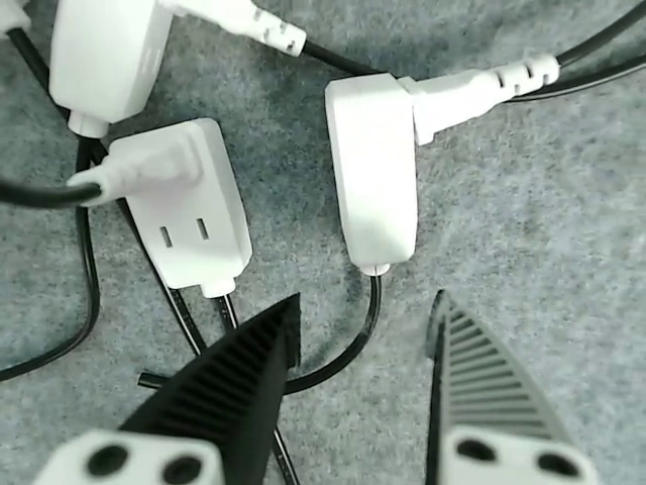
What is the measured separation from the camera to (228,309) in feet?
0.527

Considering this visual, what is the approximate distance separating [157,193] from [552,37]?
0.122 meters

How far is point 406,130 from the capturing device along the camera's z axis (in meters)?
0.112

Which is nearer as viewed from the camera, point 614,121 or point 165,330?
point 614,121

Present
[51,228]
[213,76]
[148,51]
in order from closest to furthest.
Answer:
1. [148,51]
2. [213,76]
3. [51,228]

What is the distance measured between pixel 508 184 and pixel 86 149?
0.130 m

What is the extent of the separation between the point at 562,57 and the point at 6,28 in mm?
146

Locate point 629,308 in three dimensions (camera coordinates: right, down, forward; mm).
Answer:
(106, 22, 157)

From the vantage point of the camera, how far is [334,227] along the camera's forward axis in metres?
0.154

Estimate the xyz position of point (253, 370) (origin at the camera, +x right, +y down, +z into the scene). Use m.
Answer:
(-0.015, 0.028, 0.101)

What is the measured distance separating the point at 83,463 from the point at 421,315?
0.117 metres

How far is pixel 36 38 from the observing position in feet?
0.459

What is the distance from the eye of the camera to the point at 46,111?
147 mm

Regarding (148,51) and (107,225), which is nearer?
(148,51)

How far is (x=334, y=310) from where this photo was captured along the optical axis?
164 mm

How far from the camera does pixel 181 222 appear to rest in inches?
5.35

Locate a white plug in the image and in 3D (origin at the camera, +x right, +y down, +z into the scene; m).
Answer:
[469,85], at (0.037, -0.040, 0.114)

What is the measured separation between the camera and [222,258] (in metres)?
0.141
